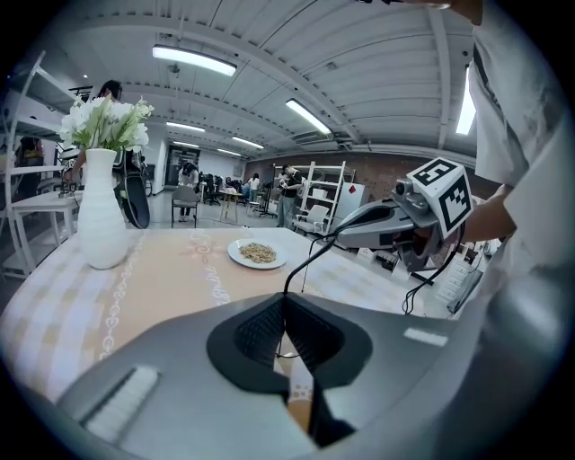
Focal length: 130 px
Give me the depth of the spot at (209,290). Answer in metres. A rough figure will do. Leave out the unit.
Answer: 0.19
Measure how far the spot at (374,222) and the spot at (306,200) are from each other. Answer in metres. A rough figure will do. Leave out the unit.
Answer: 3.93
What depth does the camera see the spot at (185,265) at? Answer in metres. A rough figure will do. Leave out the unit.
Answer: 0.23
Tell me the distance from the viewpoint to the spot at (374,222). Answer in metres. A rough figure will do. Leave out the unit.
Answer: 0.17
Estimate, in the real 3D scene, the distance from the spot at (209,290) to the spot at (185,265). Answer in metres. A rough figure will do. Leave out the unit.
Answer: 0.09
Need depth of the spot at (302,244) from the camera. Answer in metres. A rough figure will do. Leave out the unit.
Answer: 0.49
What's the range from the camera to the spot at (222,110)? Answer in metres. A rough figure will do. Leave out the unit.
Answer: 2.54
